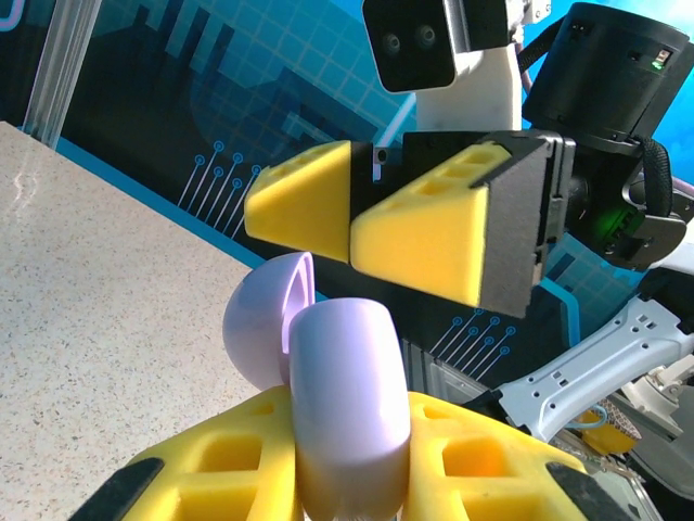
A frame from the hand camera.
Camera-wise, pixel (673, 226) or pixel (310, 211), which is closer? pixel (310, 211)
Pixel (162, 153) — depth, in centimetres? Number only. 71.8
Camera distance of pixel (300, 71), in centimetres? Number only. 64.5
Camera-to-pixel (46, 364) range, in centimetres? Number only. 38.0
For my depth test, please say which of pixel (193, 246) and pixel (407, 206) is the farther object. pixel (193, 246)
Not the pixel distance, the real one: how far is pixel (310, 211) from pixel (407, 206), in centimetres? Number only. 7.3
